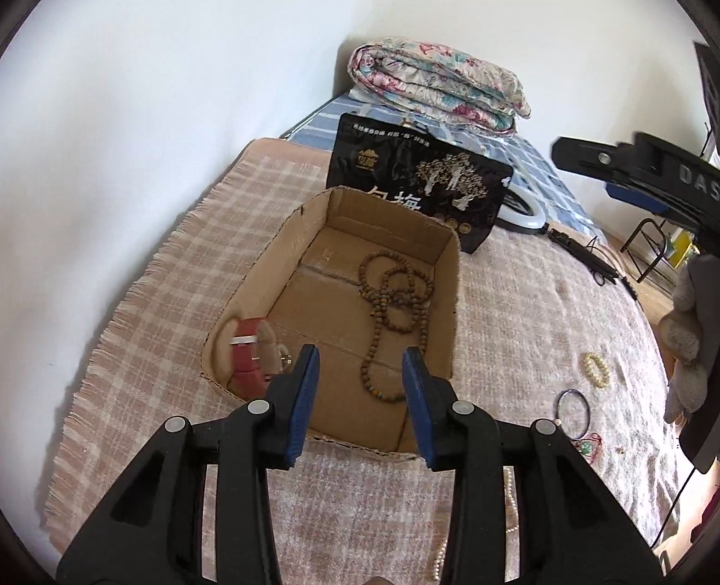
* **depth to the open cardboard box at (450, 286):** 28 centimetres
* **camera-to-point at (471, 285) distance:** 36 centimetres
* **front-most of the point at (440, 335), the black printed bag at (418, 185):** the point at (440, 335)
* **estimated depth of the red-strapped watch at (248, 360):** 19 centimetres
